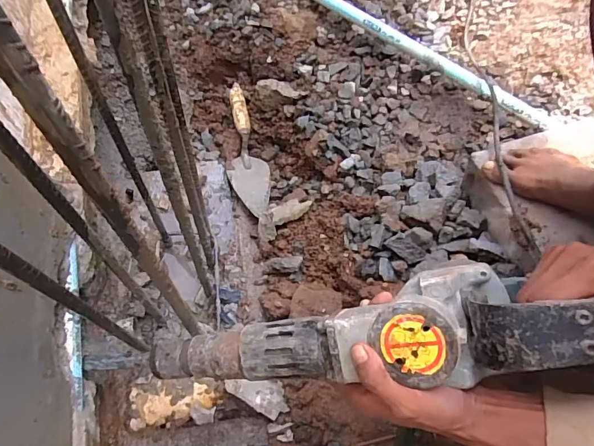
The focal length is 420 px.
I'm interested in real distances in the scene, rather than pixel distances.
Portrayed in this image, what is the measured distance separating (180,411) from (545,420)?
0.458m

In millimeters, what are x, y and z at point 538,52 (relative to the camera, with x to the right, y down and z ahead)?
(473, -334, 850)

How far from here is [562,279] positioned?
327 millimetres

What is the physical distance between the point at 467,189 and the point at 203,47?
0.643 m

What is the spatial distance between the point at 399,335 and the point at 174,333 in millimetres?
521

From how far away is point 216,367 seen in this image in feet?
1.333

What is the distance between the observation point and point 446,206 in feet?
2.253

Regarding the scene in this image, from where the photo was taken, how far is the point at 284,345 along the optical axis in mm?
377

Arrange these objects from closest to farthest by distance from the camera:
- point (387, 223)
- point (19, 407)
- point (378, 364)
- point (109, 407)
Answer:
point (378, 364), point (19, 407), point (109, 407), point (387, 223)

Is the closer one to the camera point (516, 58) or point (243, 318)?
point (243, 318)

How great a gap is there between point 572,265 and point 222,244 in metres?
0.611

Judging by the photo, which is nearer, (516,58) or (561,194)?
(561,194)

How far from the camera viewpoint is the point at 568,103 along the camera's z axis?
0.822 metres

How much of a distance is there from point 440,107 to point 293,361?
2.184 ft

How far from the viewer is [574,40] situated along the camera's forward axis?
2.804 ft

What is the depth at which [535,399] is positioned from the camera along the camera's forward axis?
35.7 centimetres

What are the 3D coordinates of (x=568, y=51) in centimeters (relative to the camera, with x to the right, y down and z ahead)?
(52.9, -33.5, 85.1)

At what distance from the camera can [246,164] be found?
88.7 cm

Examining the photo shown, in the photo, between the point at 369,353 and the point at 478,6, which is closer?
the point at 369,353

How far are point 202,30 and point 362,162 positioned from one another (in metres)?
0.496

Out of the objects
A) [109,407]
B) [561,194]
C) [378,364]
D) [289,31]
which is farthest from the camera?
[289,31]

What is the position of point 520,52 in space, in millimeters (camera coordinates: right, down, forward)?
(440, -336, 855)

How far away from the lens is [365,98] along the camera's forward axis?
2.854 ft
